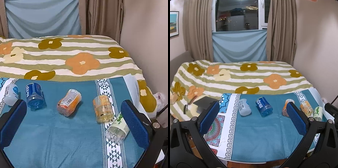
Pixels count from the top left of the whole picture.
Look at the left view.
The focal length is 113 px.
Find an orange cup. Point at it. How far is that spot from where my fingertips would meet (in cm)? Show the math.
Where the fingertips would meet: at (74, 100), depth ≈ 12.9 cm
Orange cup: at (69, 102), depth ≈ 35.7 cm
Ahead = object depth - fingertip depth = 35.7 - 12.9 = 22.8 cm
Right of the fingertips ≈ -1.1 cm
Down from the fingertips ≈ 7.3 cm
Total distance = √(ahead² + right² + down²) = √(22.8² + (-1.1)² + 7.3²) = 24.0 cm
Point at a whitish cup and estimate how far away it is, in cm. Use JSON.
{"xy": [11, 92], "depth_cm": 38.5}
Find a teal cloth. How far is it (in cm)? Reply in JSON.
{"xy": [65, 142], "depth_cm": 29.7}
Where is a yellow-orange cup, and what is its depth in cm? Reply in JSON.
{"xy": [104, 109], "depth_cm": 33.1}
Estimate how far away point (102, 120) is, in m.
0.334
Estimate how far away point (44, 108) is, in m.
0.399
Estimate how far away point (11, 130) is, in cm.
7.1
